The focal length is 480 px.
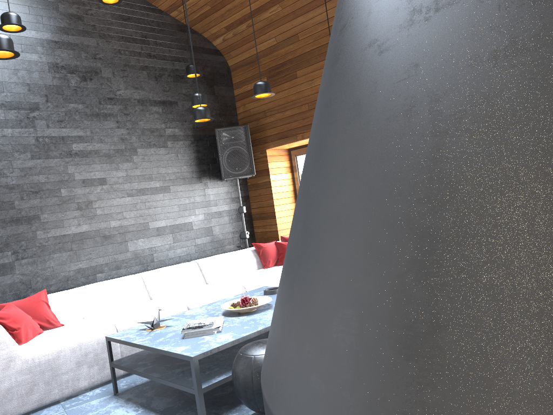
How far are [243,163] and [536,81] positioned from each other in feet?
19.7

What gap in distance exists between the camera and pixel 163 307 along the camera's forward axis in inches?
167

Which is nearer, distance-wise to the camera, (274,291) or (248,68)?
(274,291)

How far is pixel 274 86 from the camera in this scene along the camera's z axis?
6.51m

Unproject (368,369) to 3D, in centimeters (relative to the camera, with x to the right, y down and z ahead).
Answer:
(10, 17, 51)

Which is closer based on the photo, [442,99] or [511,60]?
[511,60]

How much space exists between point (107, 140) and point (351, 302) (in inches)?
220

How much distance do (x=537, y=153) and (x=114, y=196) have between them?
565 centimetres

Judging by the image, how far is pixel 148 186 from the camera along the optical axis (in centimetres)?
598

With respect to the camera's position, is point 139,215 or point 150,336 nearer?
point 150,336

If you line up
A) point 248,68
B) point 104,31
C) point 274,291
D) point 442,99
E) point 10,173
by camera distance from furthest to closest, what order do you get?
point 248,68 → point 104,31 → point 10,173 → point 274,291 → point 442,99

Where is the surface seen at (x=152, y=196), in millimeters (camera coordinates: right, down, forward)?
(-1555, -120, 6008)

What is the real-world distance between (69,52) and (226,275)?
3.09 meters

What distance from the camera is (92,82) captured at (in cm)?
560

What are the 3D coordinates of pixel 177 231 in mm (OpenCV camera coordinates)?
(-1280, 318, 6221)

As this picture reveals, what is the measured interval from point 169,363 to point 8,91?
138 inches

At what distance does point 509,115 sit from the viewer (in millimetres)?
462

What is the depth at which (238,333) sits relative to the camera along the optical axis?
9.96ft

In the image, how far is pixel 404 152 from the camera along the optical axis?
1.77ft

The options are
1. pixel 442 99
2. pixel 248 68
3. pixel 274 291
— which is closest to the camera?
pixel 442 99

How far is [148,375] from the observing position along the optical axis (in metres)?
3.08

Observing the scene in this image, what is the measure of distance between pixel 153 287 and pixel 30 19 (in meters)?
3.19

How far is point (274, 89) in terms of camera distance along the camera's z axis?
21.4ft
